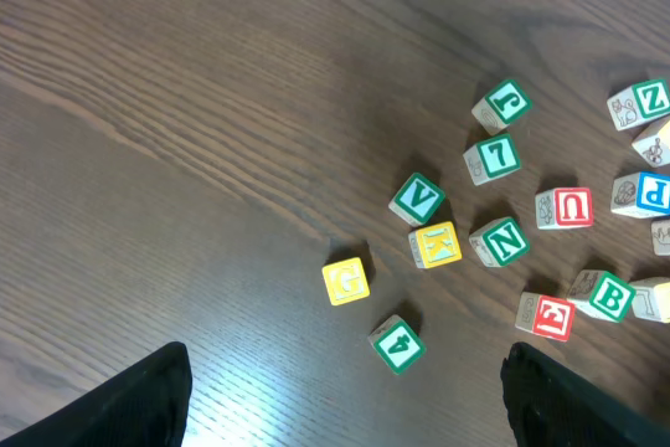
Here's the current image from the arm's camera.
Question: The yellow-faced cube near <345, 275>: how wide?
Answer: Roughly 1.2 in

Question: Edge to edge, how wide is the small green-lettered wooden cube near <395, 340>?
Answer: Roughly 1.2 in

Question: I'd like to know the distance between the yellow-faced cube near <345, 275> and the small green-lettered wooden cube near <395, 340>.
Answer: Roughly 2.4 in

